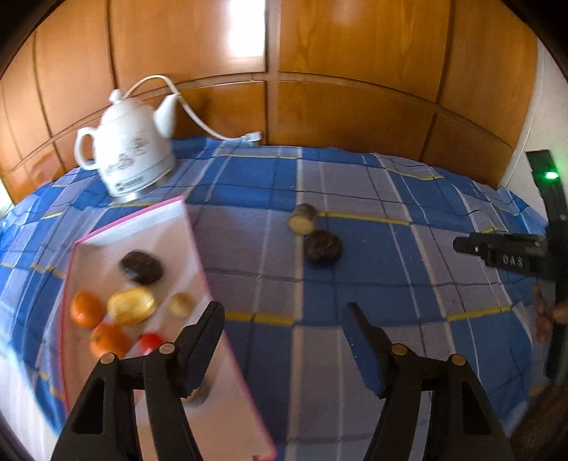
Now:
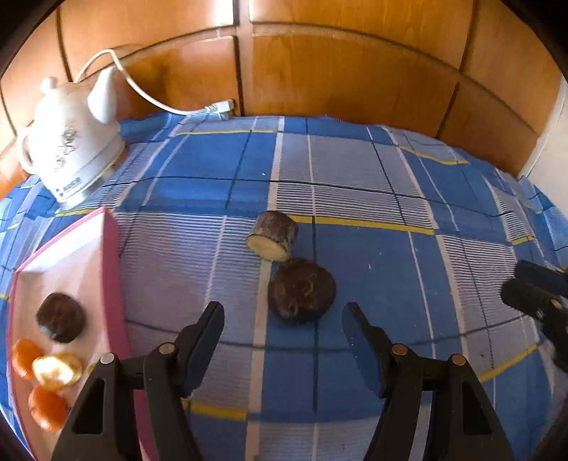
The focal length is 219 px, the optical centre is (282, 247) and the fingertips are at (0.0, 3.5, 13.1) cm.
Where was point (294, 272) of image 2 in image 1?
[319, 235]
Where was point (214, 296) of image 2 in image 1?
[268, 253]
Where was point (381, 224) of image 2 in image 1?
[370, 218]
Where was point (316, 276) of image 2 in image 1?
[332, 238]
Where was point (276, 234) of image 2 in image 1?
[307, 215]
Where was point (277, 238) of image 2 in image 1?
[308, 217]
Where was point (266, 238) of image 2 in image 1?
[302, 217]
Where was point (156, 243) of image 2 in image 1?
[221, 224]
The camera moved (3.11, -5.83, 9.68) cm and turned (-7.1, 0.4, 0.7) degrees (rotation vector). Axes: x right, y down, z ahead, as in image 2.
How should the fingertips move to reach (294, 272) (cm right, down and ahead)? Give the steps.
In image 1: (319, 235)
Lens distortion: small
Without the rotation = (319, 235) rotated by (7.1, -0.4, -0.7) degrees = (318, 207)
Parallax in y = 207 - 272 = -65 px
Pixels from centre = 207 - 247 = -40 px
Depth = (focal length * move down - pixels from centre * move ahead) / parallax = (219 * (-5.83) - (-40) * 9.68) / (-65) = (-1276.77 - (-387.2)) / (-65) = -889.57 / (-65) = 13.7 cm
Right of the camera = (x - centre x) * depth / focal length = (294 - 282) * 13.7 / 219 = 0.8 cm
Down from the camera = (y - centre y) * depth / focal length = (272 - 247) * 13.7 / 219 = 1.6 cm
Offset = (right, down, depth) - fingertips = (0.8, 1.6, 13.7) - (0.0, 3.5, 13.1) = (0.8, -1.9, 0.6) cm
Between the fingers? maybe
